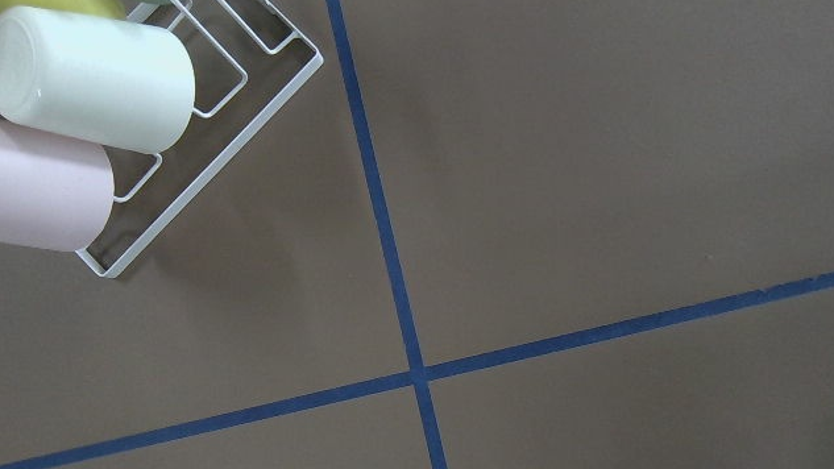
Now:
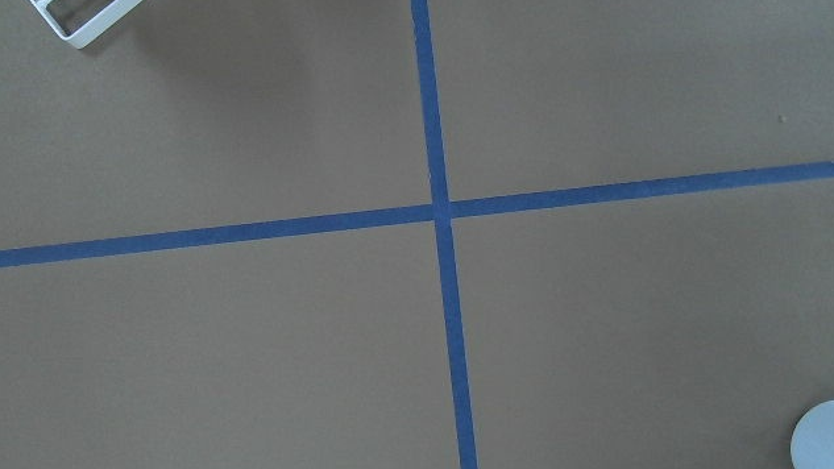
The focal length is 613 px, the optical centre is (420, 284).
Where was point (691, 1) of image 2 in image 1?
[609, 169]
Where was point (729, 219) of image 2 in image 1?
[673, 353]
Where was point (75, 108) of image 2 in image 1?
[113, 327]
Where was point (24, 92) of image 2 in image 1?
[73, 319]
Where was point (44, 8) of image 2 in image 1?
[84, 252]
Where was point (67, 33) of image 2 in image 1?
[104, 268]
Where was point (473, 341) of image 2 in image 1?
out of view
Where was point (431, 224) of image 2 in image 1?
[411, 388]
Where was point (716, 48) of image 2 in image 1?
[637, 205]
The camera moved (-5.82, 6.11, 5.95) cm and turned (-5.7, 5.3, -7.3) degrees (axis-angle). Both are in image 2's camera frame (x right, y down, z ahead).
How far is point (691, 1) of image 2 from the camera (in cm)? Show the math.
In image 1: (609, 169)
Lens distortion: small
Without the rotation = (609, 169) rotated by (5.7, -5.3, 7.3) degrees = (569, 130)
Parallax in y = 130 - 1 = 129 px
Pixels from centre = 130 - 284 = -154 px
Depth = (focal length * move down - pixels from centre * move ahead) / parallax = (613 * 6.11 - (-154) * 5.95) / 129 = (3745.43 - (-916.3)) / 129 = 4661.73 / 129 = 36.1 cm
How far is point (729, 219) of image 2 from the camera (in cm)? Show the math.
In image 1: (673, 353)
Lens distortion: small
Without the rotation = (673, 353) rotated by (5.7, -5.3, 7.3) degrees = (601, 317)
Parallax in x = 601 - 729 = -128 px
Pixels from centre = 601 - 420 = 181 px
Depth = (focal length * move right - pixels from centre * move ahead) / parallax = (613 * (-5.82) - 181 * 5.95) / (-128) = (-3567.66 - 1076.95) / (-128) = -4644.61 / (-128) = 36.3 cm
